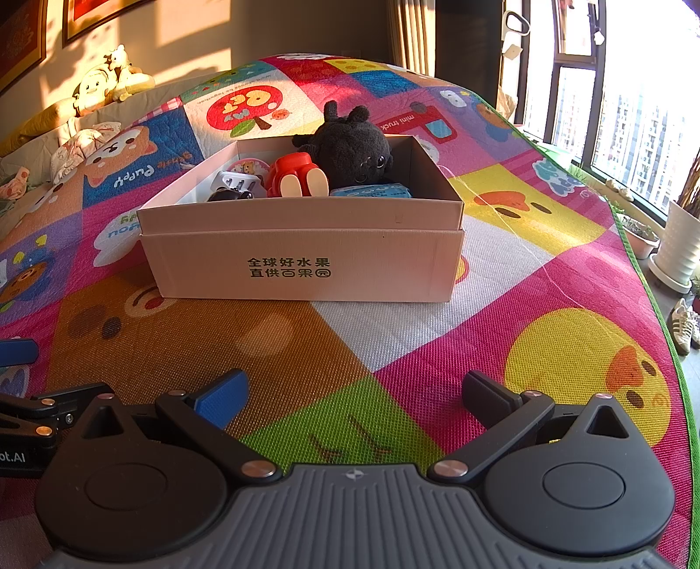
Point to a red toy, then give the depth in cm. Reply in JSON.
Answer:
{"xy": [293, 177], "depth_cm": 22.2}

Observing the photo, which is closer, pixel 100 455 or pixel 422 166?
pixel 100 455

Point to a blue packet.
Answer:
(372, 191)

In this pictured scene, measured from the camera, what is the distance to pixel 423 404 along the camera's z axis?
0.15 metres

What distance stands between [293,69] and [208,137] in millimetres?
231

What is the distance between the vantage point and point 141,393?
144mm

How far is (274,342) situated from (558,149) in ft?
10.07

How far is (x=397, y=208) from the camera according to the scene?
0.17 m

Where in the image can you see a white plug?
(232, 182)

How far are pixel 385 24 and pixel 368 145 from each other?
123.9cm

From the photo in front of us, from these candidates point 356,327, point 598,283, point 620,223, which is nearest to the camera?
point 356,327

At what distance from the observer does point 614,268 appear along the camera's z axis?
244 mm

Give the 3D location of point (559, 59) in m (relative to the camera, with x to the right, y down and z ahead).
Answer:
(1.935, -2.226, 2.007)

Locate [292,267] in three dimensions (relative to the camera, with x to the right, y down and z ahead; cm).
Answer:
(-3.6, -1.6, 18.8)

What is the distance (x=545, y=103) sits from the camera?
2449 mm

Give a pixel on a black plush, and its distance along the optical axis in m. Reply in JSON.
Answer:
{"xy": [350, 151], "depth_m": 0.246}

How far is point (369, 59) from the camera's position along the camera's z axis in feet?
3.59

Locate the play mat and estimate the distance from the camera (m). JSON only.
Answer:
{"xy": [394, 342], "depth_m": 0.179}

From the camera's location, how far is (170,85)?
0.96 metres

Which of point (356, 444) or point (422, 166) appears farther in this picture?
point (422, 166)

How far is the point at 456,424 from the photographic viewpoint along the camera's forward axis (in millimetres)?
137

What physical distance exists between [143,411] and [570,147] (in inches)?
131.59
